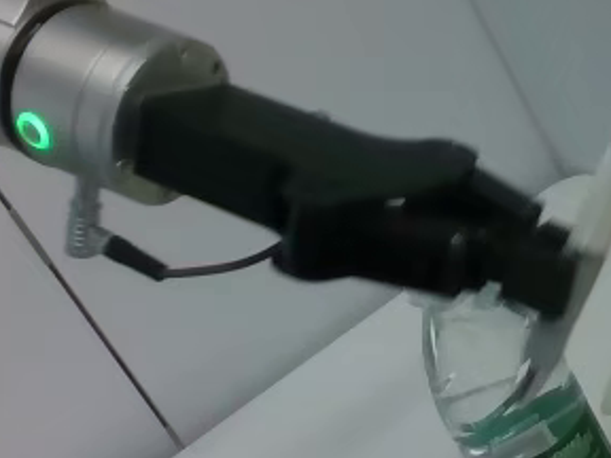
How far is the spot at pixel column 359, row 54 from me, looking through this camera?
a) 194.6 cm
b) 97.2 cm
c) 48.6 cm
b

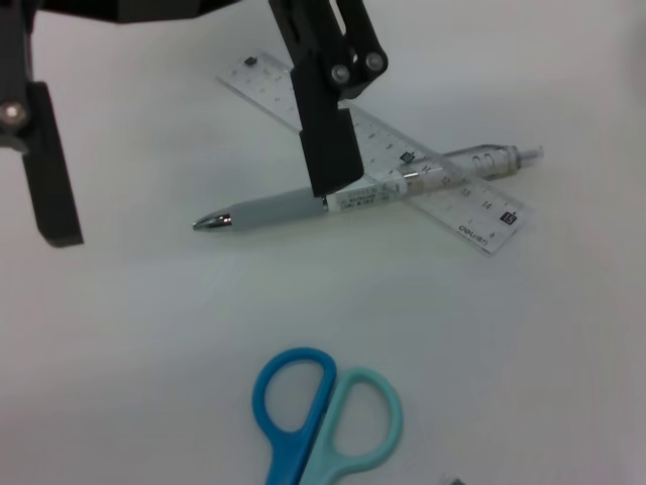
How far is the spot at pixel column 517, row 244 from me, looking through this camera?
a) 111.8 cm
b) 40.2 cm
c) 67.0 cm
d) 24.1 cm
d

